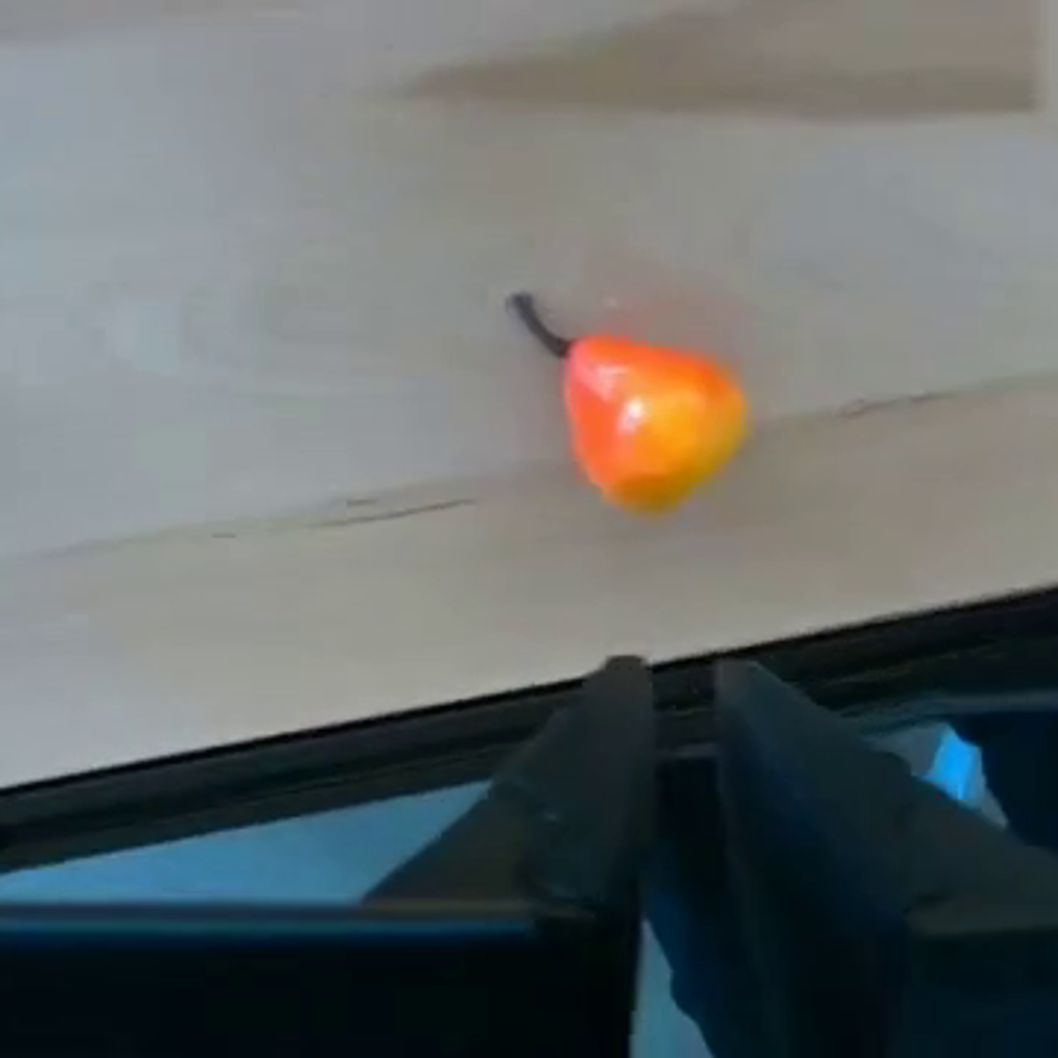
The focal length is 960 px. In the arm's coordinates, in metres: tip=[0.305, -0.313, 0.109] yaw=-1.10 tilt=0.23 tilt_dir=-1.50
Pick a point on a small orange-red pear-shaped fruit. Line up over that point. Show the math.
Small orange-red pear-shaped fruit: at (650, 395)
Spot straight below the gripper: (528, 417)
Error right in the picture ≈ 0.021 m
Error up in the picture ≈ 0.010 m
Picture right, in the arm's axes = (cos(yaw), sin(yaw)) = (cos(-1.10), sin(-1.10)) = (0.454, -0.891)
Picture up, in the arm's axes = (-sin(yaw), cos(yaw)) = (0.891, 0.454)
Move = error right · picture right + error up · picture up = 0.021 · (0.454, -0.891) + 0.010 · (0.891, 0.454) = (0.018, -0.014) m
New position = tip + move = (0.305, -0.313) + (0.018, -0.014) = (0.323, -0.327) m
Distance to move = √(0.018² + (-0.014)²) = 0.023 m
Lined up already (within 0.02 m)? 0.023 ≥ 0.02, so no
